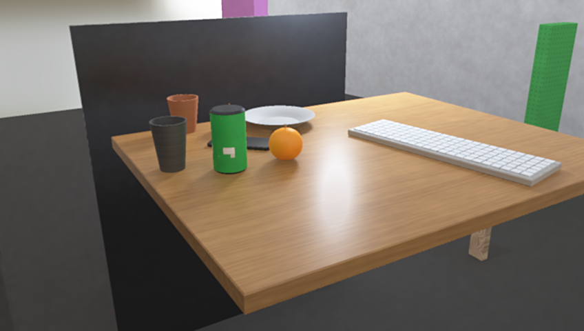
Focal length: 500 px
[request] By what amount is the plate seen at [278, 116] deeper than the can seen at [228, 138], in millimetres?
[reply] 406
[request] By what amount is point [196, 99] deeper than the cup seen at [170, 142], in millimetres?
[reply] 255
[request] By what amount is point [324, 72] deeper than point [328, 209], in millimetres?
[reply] 1048
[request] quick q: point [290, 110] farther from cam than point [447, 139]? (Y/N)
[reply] Y
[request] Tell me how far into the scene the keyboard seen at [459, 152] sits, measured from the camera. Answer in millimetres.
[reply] 1016
